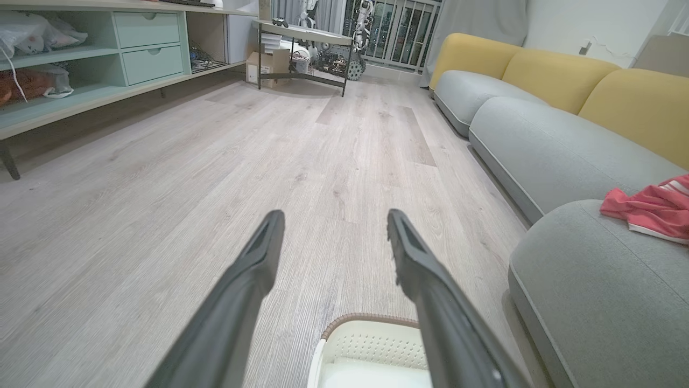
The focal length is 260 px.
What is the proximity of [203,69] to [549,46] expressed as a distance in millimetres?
3094

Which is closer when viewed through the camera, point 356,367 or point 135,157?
point 356,367

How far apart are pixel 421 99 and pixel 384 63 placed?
1.33 metres

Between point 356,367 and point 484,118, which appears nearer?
point 356,367

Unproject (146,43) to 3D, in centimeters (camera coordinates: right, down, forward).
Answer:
(-89.6, -64.4, 117.0)

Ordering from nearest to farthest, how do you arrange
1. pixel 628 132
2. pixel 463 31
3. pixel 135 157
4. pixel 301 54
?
pixel 135 157 < pixel 628 132 < pixel 301 54 < pixel 463 31

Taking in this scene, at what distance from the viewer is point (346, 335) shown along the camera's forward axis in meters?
0.45

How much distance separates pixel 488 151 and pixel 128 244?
5.232 feet

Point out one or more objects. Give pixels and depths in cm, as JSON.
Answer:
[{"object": "low mint-green cabinet", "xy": [80, 65], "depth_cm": 111.5}]

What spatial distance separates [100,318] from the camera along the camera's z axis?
0.52 metres

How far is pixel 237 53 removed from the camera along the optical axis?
197.7cm

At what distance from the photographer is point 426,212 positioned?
3.374ft

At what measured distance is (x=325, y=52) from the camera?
326.9 centimetres

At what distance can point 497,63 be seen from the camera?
8.493 ft

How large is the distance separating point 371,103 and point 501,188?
1.37 m

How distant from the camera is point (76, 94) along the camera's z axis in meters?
1.01

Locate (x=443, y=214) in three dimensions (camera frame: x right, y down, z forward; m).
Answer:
(0.400, 0.119, 1.036)

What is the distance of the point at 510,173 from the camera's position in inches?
46.93
